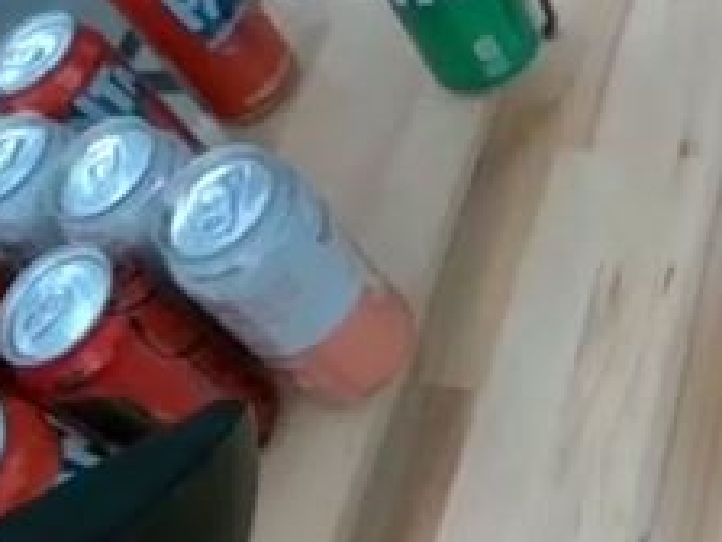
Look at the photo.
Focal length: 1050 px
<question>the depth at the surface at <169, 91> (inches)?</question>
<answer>about 25.3 in</answer>
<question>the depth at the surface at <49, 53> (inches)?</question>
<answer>about 21.1 in</answer>
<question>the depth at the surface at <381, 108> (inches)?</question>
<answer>about 23.3 in</answer>
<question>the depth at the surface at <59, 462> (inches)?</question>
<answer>about 16.3 in</answer>
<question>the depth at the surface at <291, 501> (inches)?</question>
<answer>about 18.7 in</answer>
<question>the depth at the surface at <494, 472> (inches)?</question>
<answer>about 19.2 in</answer>
